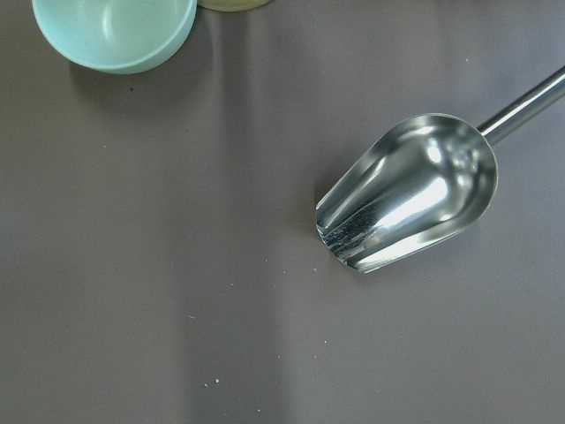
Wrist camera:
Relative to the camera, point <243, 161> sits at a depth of 37 centimeters.
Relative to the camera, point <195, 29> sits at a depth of 37 centimeters.
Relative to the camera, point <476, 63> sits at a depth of 35 centimeters.
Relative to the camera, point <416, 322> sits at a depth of 35 centimeters.
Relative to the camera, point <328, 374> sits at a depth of 35 centimeters.
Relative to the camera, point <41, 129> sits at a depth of 38 centimeters.
